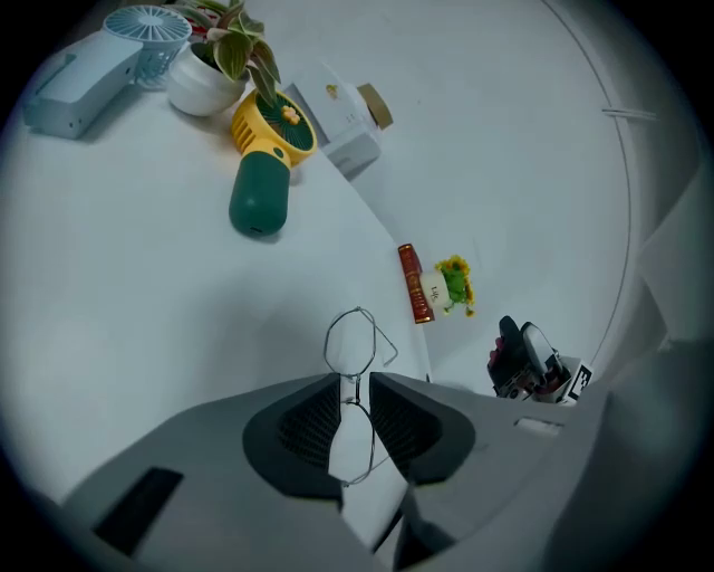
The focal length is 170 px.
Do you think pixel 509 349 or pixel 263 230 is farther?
pixel 509 349

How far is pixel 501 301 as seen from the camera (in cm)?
71.0

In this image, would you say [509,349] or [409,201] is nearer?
[509,349]

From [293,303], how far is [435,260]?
734mm

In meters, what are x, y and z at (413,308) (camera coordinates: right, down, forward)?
(0.186, 0.070, 0.535)

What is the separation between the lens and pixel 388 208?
67.8 centimetres

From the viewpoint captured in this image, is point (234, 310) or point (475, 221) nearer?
point (234, 310)

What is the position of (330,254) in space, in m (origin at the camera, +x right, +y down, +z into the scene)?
(-0.031, -0.040, 0.199)

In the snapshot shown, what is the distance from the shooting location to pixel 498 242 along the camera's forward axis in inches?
23.65

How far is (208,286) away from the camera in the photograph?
0.252ft

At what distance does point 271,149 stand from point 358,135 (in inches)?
15.71

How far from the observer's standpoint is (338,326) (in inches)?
6.91

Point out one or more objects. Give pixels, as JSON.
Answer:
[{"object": "pale blue fan", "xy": [96, 68]}, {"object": "small potted plant", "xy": [211, 77]}]

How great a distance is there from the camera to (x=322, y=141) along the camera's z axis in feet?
1.21

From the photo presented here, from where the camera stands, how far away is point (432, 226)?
0.66m

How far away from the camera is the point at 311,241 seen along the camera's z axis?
0.568 ft

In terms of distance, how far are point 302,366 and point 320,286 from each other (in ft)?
0.26

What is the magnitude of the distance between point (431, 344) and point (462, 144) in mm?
960
